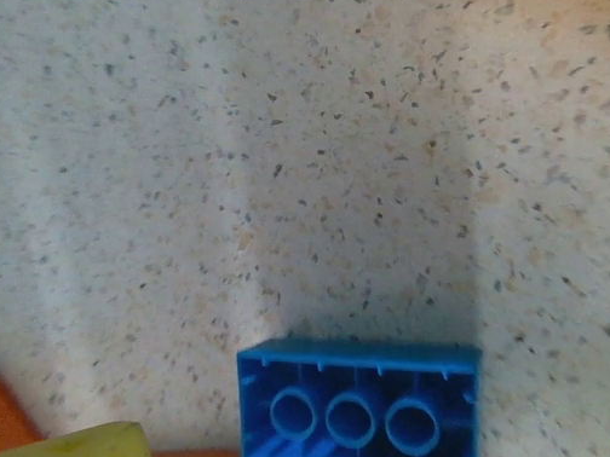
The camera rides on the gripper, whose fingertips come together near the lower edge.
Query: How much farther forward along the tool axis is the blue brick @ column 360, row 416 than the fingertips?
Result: 1.0in
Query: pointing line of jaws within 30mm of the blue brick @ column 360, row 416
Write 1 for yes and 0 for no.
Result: 1
